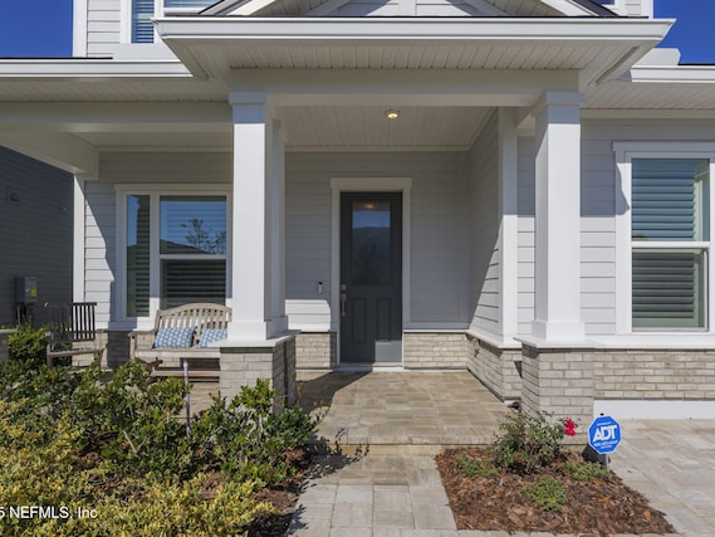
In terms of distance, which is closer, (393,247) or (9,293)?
(393,247)

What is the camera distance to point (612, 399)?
427 cm

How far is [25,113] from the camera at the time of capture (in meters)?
4.20

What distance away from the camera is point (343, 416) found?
3819 mm

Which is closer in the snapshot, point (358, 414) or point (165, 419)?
point (165, 419)

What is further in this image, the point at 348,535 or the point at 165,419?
the point at 165,419

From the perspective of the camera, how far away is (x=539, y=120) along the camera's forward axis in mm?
3633

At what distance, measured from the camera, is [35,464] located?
87.2 inches

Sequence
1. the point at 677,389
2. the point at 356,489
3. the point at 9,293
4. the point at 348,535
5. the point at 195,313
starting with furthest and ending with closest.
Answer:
the point at 9,293
the point at 195,313
the point at 677,389
the point at 356,489
the point at 348,535

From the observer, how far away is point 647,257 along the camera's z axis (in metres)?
4.47

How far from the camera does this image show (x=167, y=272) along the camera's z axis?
592 cm

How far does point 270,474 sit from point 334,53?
9.37 feet

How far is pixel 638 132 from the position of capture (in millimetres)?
4446

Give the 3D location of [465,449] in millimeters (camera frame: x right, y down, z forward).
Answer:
(781, 1308, 3303)

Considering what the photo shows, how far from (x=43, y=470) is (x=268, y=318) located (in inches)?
66.2

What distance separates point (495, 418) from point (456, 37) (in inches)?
115

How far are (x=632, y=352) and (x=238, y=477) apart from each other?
3.74 meters

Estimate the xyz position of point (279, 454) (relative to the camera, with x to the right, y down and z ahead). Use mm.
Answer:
(-481, 1150, 2833)

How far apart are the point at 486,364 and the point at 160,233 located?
14.2ft

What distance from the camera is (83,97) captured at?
409 cm

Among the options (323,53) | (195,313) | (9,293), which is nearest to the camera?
(323,53)

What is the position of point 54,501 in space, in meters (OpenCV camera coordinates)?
(-1.32, 1.01, 2.00)

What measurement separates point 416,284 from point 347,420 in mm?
2488
